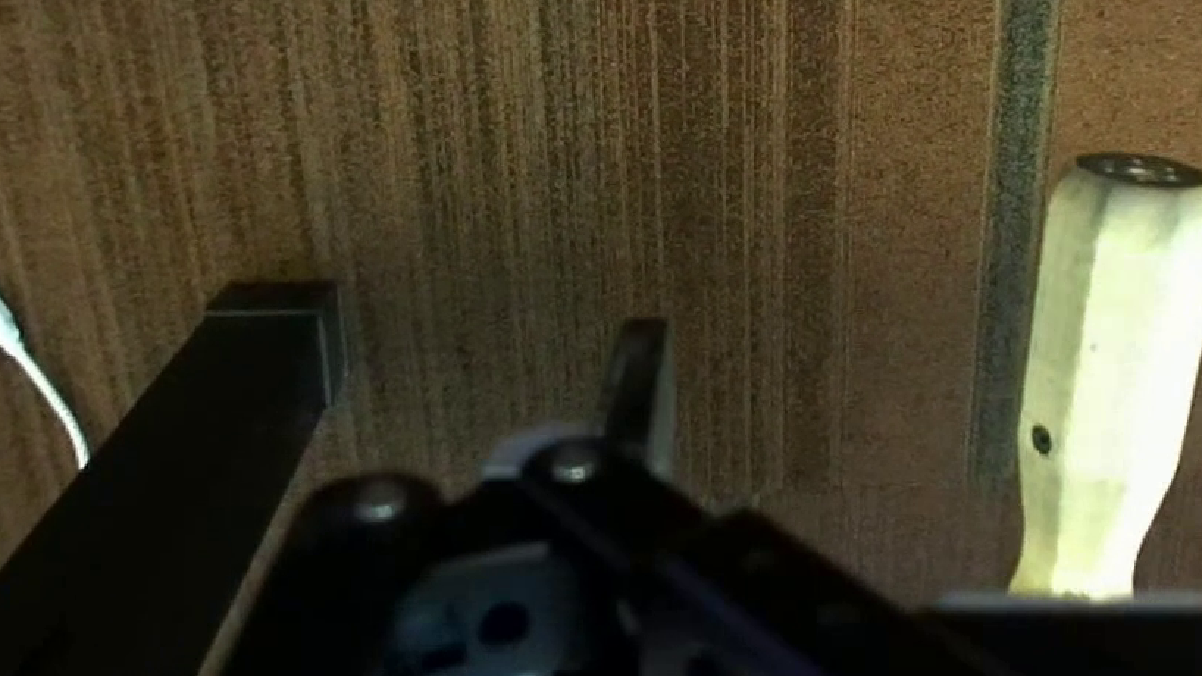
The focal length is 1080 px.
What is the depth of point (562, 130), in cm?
98.8
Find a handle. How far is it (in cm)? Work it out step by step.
Position in the image: (1121, 369)
Endpoints: (1026, 368), (1194, 389)
Apparent size = √((1194 - 1026)² + (389 - 368)²) = 169 px
Physical size ≈ 3.4 cm
Depth = focal length · physical size / apparent size = 1080 · 3.4 / 169 = 21.7 cm
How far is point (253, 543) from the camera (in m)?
0.787
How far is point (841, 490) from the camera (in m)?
1.167
